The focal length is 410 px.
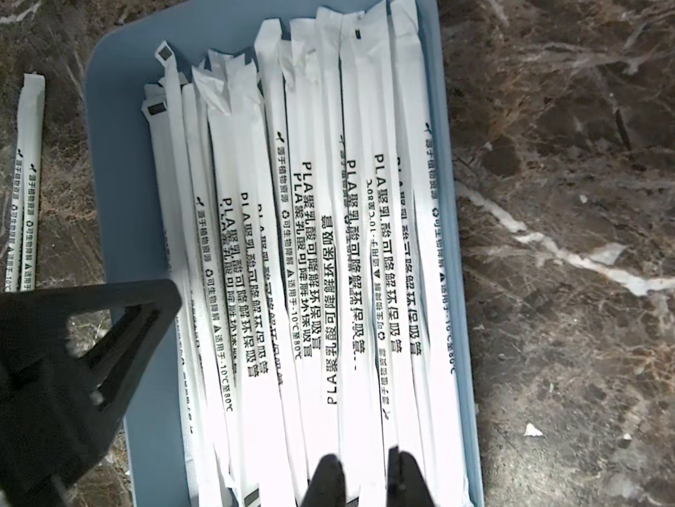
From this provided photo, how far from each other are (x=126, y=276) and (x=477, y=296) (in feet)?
0.611

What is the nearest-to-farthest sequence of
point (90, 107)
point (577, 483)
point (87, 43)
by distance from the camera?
point (577, 483), point (90, 107), point (87, 43)

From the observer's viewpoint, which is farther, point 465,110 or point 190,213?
point 190,213

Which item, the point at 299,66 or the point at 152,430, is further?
the point at 152,430

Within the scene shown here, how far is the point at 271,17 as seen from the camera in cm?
20.0

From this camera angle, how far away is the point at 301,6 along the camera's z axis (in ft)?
0.634

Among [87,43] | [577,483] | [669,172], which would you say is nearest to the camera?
[669,172]

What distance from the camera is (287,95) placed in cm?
21.2

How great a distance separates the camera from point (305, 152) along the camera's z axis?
212 mm

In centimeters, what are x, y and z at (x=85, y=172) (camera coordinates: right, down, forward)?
(-17.2, -5.2, 28.6)

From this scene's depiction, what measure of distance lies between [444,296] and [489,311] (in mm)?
23

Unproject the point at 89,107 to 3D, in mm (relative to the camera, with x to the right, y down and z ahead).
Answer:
(-130, -72, 219)

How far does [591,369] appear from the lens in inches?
6.97

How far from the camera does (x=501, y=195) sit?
7.28 inches

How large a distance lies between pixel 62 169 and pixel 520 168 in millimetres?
299

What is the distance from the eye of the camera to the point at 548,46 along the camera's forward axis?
17.1 centimetres

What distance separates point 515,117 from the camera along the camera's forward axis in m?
0.179

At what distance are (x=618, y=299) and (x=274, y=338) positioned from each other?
168mm

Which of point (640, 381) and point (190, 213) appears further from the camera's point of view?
point (190, 213)

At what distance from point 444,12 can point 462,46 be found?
0.059 feet

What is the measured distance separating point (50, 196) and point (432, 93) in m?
0.277

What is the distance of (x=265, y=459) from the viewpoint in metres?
0.234

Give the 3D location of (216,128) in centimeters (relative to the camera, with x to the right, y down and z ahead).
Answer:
(-6.6, -6.5, 22.7)
